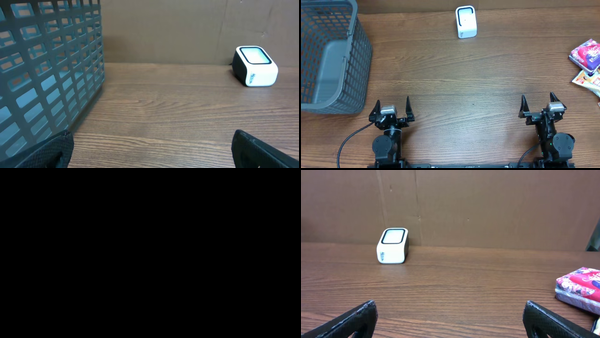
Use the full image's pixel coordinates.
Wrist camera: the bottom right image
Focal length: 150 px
1. Would you say the packet at (x=580, y=288) is left or right of the gripper?
Right.
2. How much does the wrist need to advance for the fingertips to be even with the packet at (x=580, y=288)? Measure in metres.
0.179 m.
3. fingers to the scanner at (x=392, y=246) how far
Measure in metres.
0.437 m.
